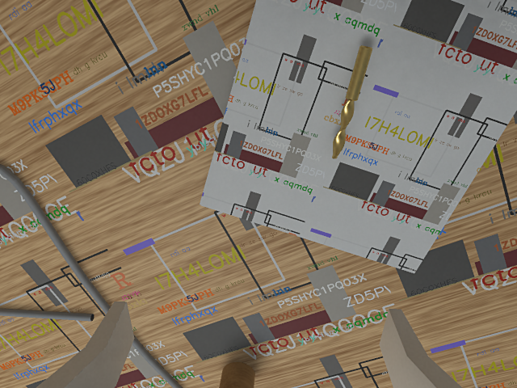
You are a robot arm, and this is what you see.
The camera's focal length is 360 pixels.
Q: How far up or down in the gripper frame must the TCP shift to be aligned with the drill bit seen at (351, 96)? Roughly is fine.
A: up by 2 inches
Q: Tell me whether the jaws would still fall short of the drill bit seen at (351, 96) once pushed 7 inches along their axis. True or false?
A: false
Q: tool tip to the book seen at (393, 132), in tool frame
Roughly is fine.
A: right by 3 inches, up by 1 inch, forward by 5 inches
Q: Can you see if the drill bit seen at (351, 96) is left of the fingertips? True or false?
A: false
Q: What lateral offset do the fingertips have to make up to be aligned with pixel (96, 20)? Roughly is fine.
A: left by 4 inches
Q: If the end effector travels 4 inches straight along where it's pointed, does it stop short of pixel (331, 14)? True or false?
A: true
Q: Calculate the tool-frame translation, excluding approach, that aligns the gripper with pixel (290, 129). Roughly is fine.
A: right by 1 inch, up by 1 inch
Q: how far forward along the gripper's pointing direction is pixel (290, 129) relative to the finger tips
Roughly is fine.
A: 5 inches
